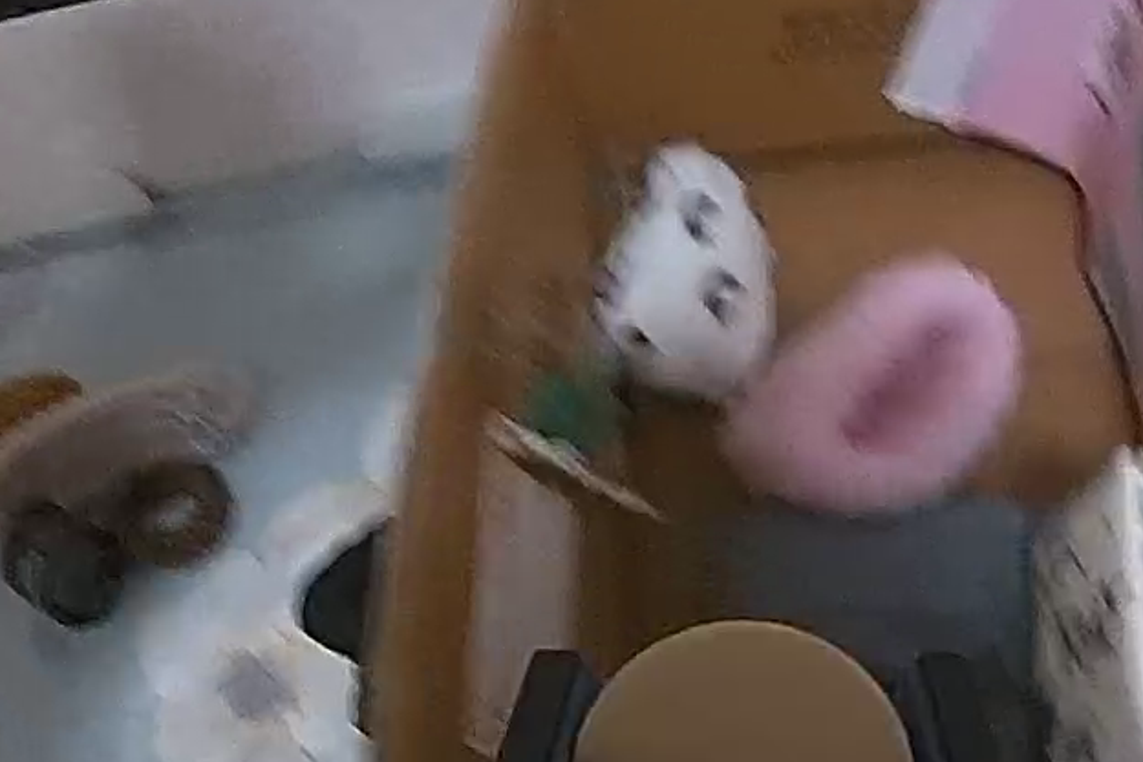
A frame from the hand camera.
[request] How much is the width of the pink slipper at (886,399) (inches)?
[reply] 2.0
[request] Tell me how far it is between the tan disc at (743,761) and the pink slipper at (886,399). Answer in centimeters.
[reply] 17.0
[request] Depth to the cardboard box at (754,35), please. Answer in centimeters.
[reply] 30.8
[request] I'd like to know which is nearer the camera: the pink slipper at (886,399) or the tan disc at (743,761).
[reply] tan disc
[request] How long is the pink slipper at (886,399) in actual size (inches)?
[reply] 2.9
